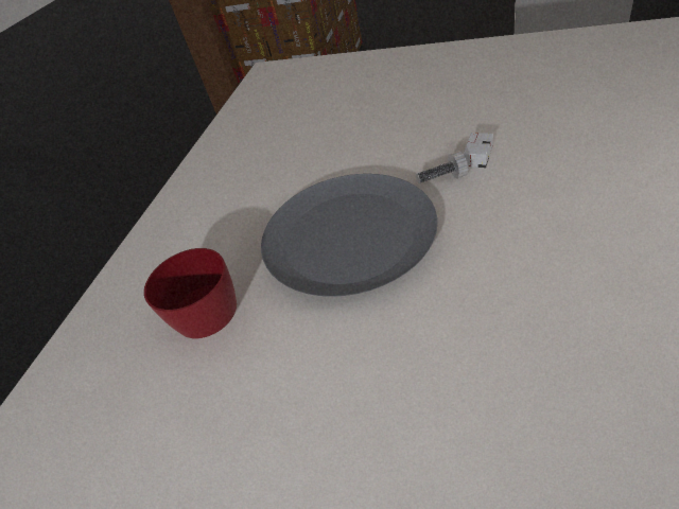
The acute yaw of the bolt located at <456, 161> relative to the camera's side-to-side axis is 16 degrees.
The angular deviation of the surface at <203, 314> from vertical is 6 degrees.
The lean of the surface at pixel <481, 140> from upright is 90 degrees.
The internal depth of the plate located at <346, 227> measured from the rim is 14 mm.
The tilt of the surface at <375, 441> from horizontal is 0 degrees.
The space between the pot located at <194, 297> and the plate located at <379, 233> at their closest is 48 mm.
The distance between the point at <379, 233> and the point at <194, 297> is 262 mm.
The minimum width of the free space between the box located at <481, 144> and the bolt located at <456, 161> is 9 mm.
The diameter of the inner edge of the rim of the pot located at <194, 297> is 97 mm.
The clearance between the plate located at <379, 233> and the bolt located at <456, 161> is 11 mm.
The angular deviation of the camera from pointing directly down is 46 degrees.
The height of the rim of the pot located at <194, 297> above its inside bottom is 60 mm.
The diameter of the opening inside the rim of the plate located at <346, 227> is 243 mm.
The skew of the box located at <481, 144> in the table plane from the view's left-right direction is 68 degrees.
